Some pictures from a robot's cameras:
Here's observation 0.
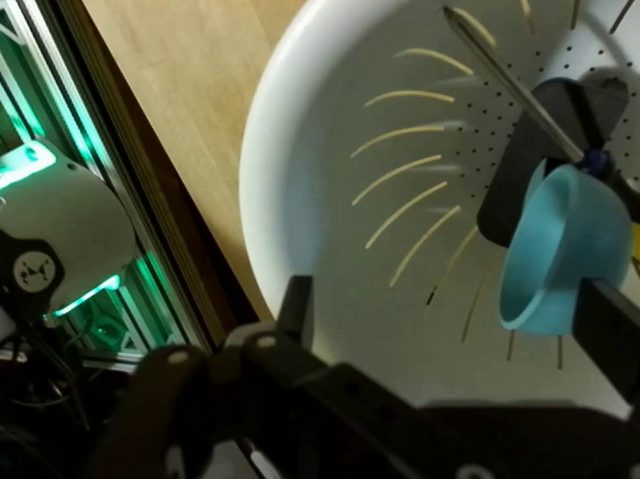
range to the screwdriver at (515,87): 21.4 centimeters
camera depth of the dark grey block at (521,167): 26.4 centimeters
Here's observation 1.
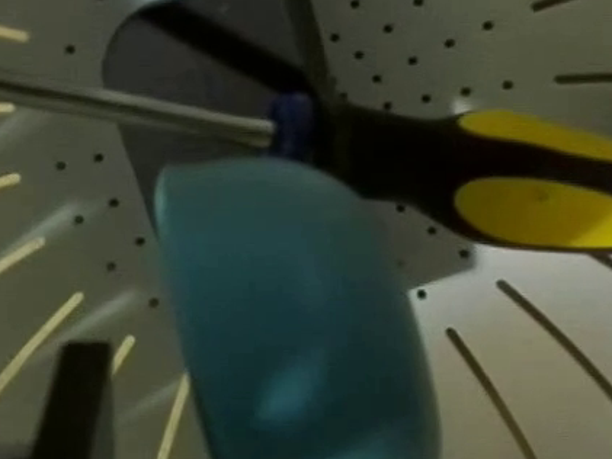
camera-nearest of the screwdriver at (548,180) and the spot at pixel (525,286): the screwdriver at (548,180)
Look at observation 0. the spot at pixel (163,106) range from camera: 41.0 centimeters
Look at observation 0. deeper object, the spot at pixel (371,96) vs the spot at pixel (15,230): the spot at pixel (15,230)
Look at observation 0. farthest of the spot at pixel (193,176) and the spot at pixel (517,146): the spot at pixel (193,176)
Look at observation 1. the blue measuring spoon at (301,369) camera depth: 13.8 centimeters
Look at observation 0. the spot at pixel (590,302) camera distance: 14.5 centimeters
